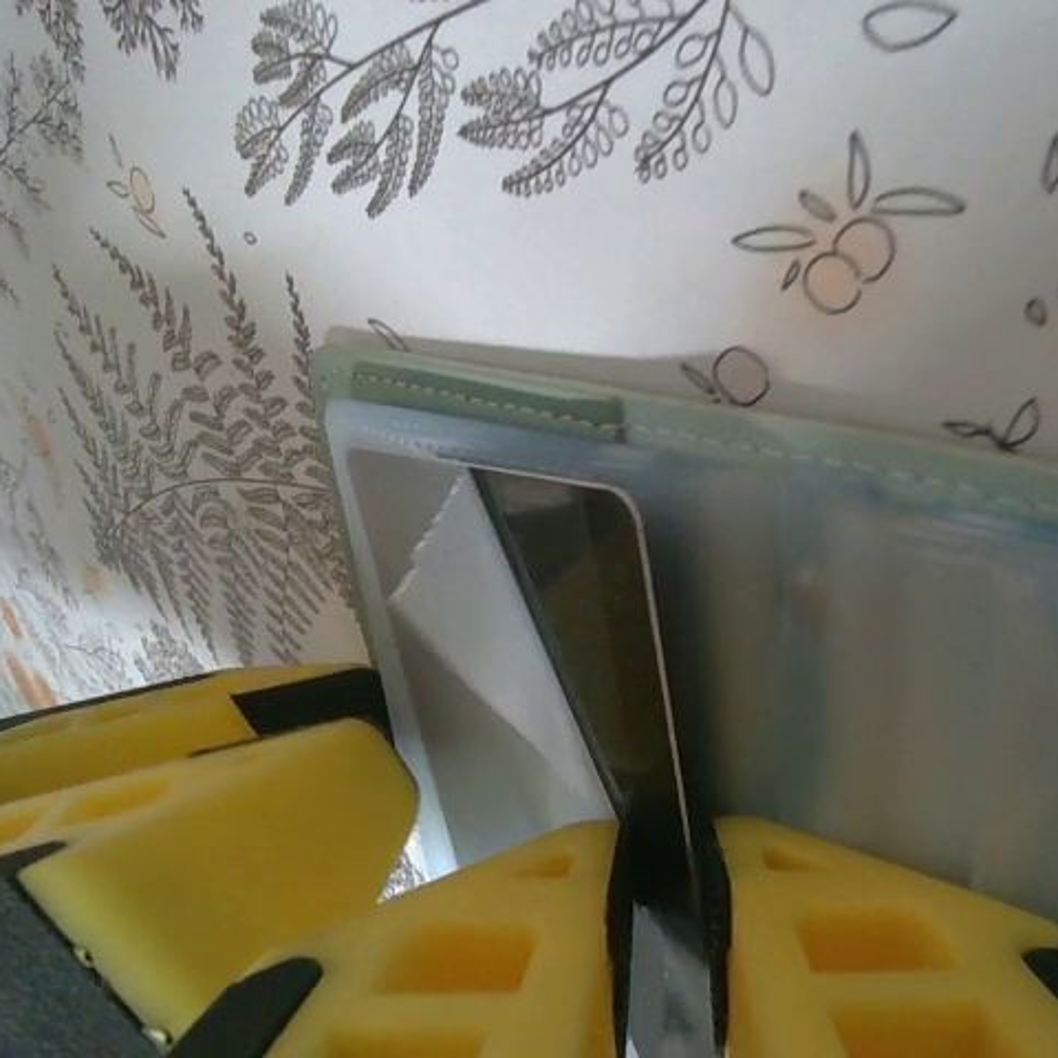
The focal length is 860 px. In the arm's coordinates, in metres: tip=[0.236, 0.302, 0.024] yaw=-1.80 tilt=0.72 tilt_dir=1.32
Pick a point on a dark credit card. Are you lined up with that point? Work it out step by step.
Dark credit card: at (598, 640)
Where the gripper would land if lowered vertically: (683, 842)
Offset right in the image ≈ -0.013 m
Offset up in the image ≈ 0.021 m
Image right, in the arm's axes = (cos(yaw), sin(yaw)) = (cos(-1.80), sin(-1.80)) = (-0.227, -0.974)
Image up, in the arm's axes = (-sin(yaw), cos(yaw)) = (0.974, -0.227)
Move = offset right · image right + offset up · image up = -0.013 · (-0.227, -0.974) + 0.021 · (0.974, -0.227) = (0.023, 0.008) m
New position = tip + move = (0.236, 0.302) + (0.023, 0.008) = (0.259, 0.310) m
Length of the move = √(0.023² + 0.008²) = 0.024 m
Lined up (within 0.02 m)? 0.024 ≥ 0.02, so no
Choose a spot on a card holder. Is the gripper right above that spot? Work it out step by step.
Card holder: at (486, 397)
Where the gripper would land if lowered vertically: (683, 842)
Offset right in the image ≈ -0.034 m
Offset up in the image ≈ 0.043 m
Image right, in the arm's axes = (cos(yaw), sin(yaw)) = (cos(-1.80), sin(-1.80)) = (-0.227, -0.974)
Image up, in the arm's axes = (-sin(yaw), cos(yaw)) = (0.974, -0.227)
Move = offset right · image right + offset up · image up = -0.034 · (-0.227, -0.974) + 0.043 · (0.974, -0.227) = (0.050, 0.023) m
New position = tip + move = (0.236, 0.302) + (0.050, 0.023) = (0.286, 0.325) m
Length of the move = √(0.050² + 0.023²) = 0.055 m
Lined up (within 0.02 m)? 0.055 ≥ 0.02, so no
